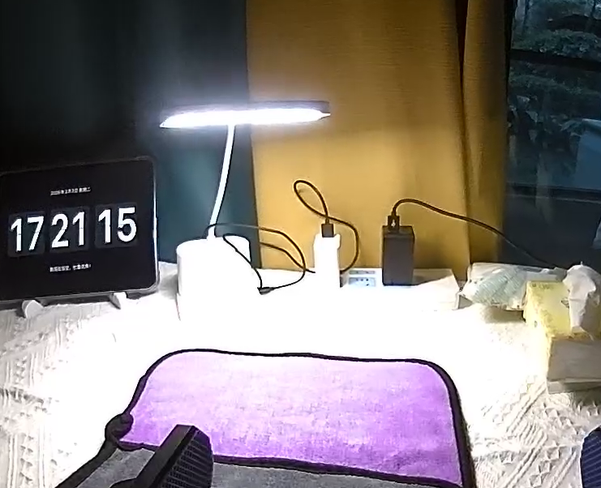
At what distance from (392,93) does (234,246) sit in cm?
26.3

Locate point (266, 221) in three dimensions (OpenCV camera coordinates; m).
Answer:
(-0.047, -0.031, 0.686)

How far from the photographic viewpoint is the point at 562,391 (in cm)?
41.7

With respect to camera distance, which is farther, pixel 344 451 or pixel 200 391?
pixel 200 391

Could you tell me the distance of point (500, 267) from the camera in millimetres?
612

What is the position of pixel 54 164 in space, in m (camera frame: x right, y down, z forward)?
(-0.375, -0.124, 0.686)

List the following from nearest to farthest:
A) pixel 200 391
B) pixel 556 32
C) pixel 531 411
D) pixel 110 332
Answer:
pixel 531 411 < pixel 200 391 < pixel 110 332 < pixel 556 32

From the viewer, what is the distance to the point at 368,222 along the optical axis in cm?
64.1

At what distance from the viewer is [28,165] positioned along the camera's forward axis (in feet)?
2.27

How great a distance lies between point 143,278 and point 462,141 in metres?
0.44

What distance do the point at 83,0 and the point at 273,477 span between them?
64.1 centimetres

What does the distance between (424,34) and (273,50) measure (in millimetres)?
182

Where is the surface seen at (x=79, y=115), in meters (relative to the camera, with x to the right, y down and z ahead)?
(-0.325, -0.187, 0.662)

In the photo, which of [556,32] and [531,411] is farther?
[556,32]

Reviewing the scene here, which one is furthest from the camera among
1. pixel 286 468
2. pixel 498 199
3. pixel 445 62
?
pixel 498 199

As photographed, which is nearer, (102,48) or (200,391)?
(200,391)

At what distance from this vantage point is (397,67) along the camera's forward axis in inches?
21.20

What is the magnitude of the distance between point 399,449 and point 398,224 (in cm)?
29.7

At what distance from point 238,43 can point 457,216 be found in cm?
35.7

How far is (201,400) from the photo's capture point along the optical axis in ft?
1.45

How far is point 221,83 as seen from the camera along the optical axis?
624mm

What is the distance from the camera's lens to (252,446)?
1.255ft

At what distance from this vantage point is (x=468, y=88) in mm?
528
